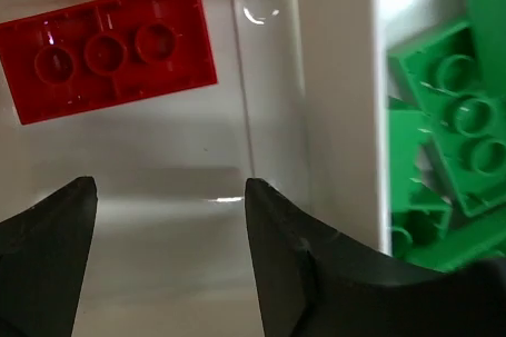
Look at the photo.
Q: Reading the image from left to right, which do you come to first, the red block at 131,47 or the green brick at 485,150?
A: The red block
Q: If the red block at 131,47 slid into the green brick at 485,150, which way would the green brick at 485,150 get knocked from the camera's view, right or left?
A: Right
